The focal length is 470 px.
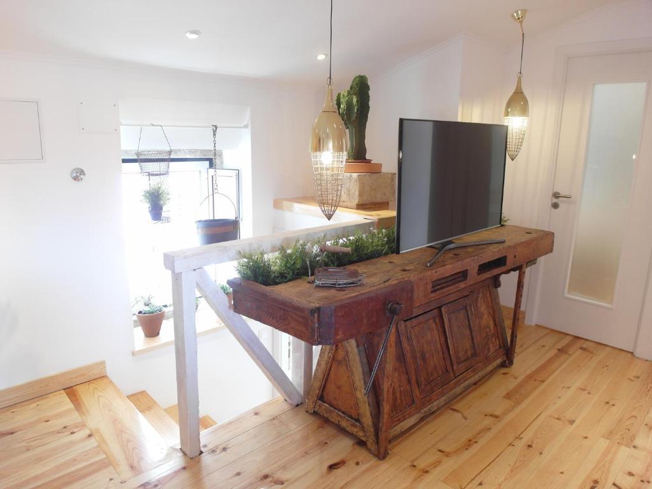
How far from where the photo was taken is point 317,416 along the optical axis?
7.59 ft

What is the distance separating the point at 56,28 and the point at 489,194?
97.1 inches

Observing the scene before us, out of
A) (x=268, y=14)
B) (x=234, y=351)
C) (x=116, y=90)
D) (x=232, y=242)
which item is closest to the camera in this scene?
(x=232, y=242)

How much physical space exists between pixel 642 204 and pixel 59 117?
3668 mm

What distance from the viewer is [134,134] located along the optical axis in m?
3.35

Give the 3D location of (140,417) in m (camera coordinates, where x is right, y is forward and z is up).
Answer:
(-1.09, 2.78, -1.01)

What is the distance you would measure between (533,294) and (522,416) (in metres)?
1.48

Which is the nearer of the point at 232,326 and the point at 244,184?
the point at 232,326

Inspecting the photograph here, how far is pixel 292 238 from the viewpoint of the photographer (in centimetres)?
232

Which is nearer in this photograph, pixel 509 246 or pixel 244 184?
pixel 509 246

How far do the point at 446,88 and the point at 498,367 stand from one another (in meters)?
1.91

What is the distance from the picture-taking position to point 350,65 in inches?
140

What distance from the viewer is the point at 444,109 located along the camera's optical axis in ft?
11.1

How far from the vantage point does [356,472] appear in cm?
194

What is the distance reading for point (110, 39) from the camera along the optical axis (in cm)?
256

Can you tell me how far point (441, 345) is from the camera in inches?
94.5

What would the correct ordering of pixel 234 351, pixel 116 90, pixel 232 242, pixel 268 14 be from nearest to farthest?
pixel 232 242 → pixel 268 14 → pixel 116 90 → pixel 234 351

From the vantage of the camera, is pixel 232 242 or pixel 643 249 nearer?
pixel 232 242

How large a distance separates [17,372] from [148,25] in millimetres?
2157

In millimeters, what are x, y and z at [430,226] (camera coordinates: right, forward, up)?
(505, 2287, 84)

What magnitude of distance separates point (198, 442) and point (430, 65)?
113 inches

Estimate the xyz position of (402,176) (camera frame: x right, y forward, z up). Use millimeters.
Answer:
(329, 2049, 293)

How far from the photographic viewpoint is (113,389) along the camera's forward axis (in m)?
3.07
